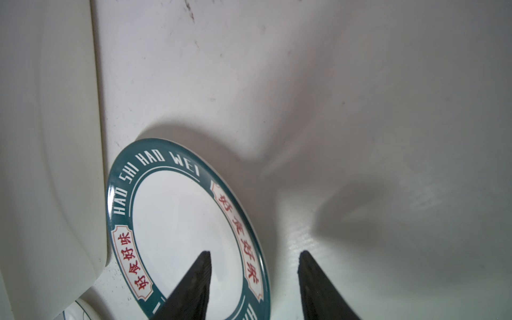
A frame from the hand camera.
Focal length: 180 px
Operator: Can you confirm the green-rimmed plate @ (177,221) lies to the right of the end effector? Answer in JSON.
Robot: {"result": false}
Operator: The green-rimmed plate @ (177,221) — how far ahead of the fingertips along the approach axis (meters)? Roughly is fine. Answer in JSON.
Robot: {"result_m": 0.05}
